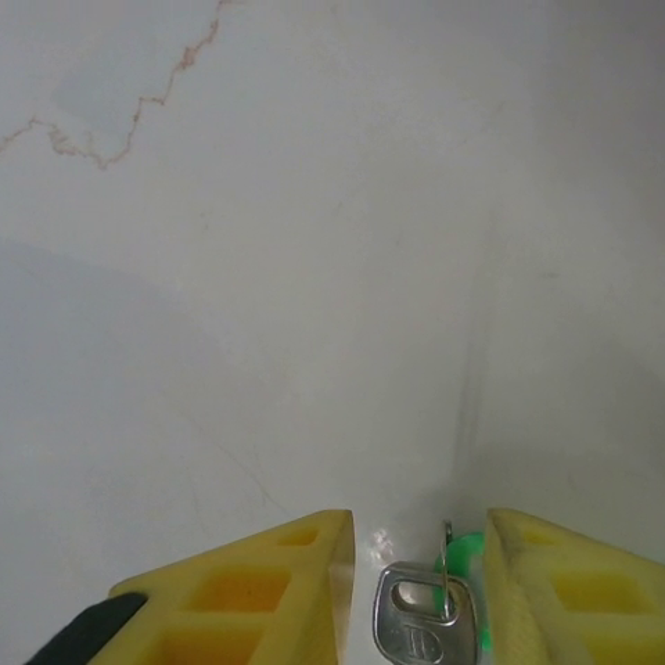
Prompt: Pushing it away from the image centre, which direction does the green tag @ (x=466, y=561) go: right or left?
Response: Right.

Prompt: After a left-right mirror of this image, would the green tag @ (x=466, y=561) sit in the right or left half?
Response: Left.

